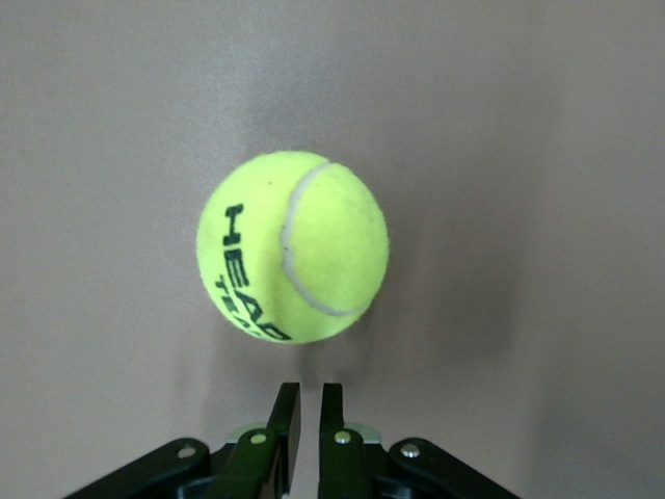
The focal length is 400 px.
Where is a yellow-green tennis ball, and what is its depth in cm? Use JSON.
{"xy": [292, 239], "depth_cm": 11.3}
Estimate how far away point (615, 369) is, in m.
0.185
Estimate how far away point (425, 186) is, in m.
0.172
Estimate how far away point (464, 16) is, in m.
0.165
